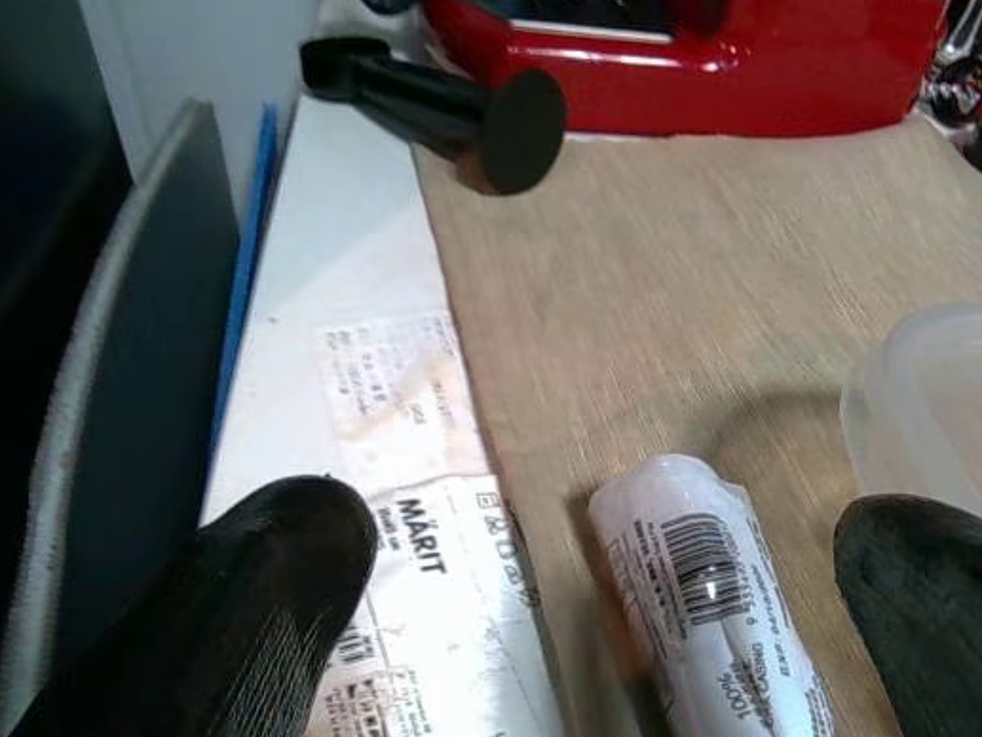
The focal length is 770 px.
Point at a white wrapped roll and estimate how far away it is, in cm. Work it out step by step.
Position in the image: (739, 663)
Edges: (673, 734), (814, 669)
Size in pixels = √((814 - 673)² + (734 - 669)²) = 155 px
True size ≈ 3.1 cm
Depth = focal length × true size / size in pixels = 770 × 3.1 / 155 = 15.4 cm
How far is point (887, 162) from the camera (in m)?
0.401
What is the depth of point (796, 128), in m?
0.401
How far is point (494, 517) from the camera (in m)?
0.208
